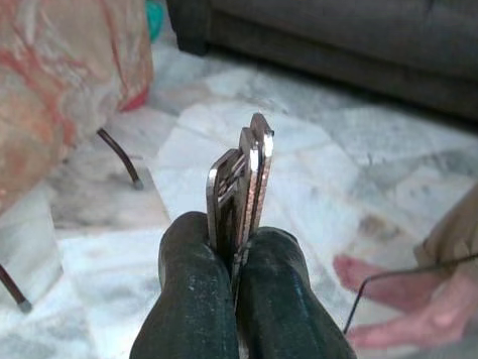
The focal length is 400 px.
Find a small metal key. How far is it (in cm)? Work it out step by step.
Pixel: (226, 176)
Edge pixels: (206, 189), (263, 200)
Span in pixels = sqrt((263 - 206)^2 + (200 - 189)^2) = 58 px
Actual span: about 1.2 cm
Depth = focal length * actual span / span in pixels = 400 * 1.2 / 58 = 8.3 cm
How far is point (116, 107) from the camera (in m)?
1.026
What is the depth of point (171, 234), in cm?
9.2
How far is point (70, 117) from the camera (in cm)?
89.8
